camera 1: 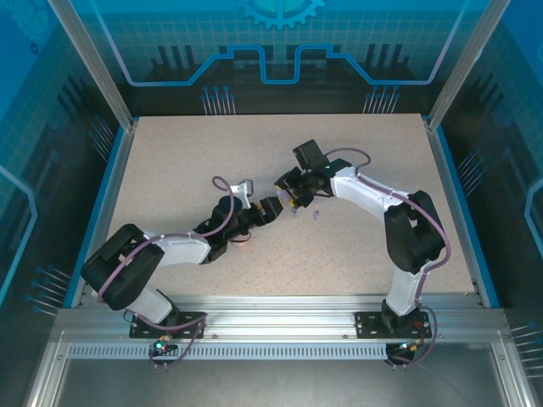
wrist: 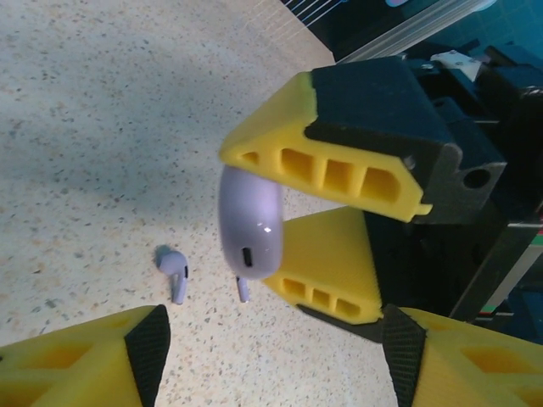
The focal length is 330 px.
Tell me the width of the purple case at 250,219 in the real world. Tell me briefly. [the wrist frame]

About 2.0 centimetres, judging by the image.

